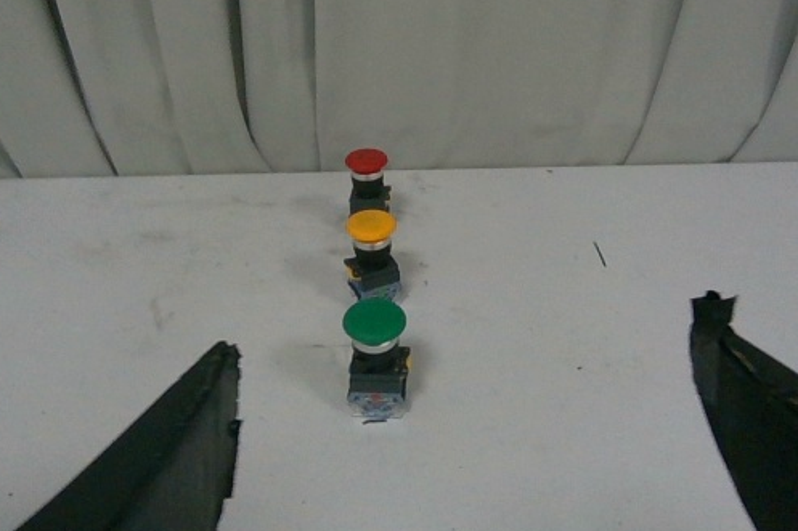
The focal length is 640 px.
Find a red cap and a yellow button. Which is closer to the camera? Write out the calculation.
Red cap: at (363, 161), depth ≈ 56.7 cm
Yellow button: at (371, 225), depth ≈ 47.3 cm
Compare the depths: 47.3 < 56.7
Closer: yellow button
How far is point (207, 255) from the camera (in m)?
0.57
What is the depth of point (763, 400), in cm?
7.7
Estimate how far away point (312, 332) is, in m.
0.49
